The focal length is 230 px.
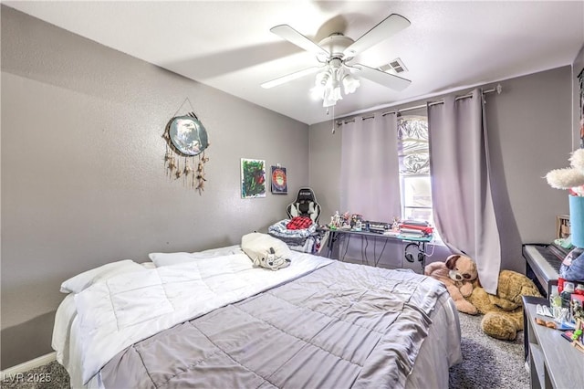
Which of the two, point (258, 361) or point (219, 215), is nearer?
point (258, 361)

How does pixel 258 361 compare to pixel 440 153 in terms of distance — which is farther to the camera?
pixel 440 153

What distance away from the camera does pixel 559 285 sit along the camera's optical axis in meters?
1.24

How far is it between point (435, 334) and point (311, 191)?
2.68 meters

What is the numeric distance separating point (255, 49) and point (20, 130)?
5.91 ft

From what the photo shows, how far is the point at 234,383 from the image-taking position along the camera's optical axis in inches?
32.7

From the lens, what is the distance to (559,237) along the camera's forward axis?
226cm

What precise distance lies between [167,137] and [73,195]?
0.91 meters

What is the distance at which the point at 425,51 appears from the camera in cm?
201

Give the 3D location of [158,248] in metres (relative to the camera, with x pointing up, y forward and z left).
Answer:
(-0.54, 2.27, 1.32)

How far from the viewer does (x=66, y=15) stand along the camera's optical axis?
63.8 inches

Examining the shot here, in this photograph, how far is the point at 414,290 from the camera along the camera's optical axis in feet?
5.03

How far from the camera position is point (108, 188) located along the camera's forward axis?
1960 millimetres

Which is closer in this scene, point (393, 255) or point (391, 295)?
point (391, 295)

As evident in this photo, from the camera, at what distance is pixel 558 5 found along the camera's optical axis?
4.93 ft

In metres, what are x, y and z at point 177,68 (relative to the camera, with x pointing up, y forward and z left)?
(1.26, 2.29, 1.14)

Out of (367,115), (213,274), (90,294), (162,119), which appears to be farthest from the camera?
(367,115)

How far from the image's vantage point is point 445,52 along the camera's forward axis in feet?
6.67

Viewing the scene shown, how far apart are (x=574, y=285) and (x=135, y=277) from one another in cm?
249

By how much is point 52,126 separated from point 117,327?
5.20 feet

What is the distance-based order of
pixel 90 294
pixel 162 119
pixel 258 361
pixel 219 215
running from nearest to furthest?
pixel 258 361, pixel 90 294, pixel 162 119, pixel 219 215

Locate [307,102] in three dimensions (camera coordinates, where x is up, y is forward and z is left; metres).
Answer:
(1.26, 3.16, -0.22)

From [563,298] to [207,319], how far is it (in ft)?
6.17
